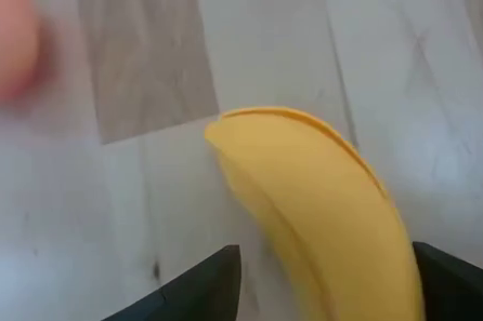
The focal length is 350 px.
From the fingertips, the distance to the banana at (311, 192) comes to 2.8 centimetres.
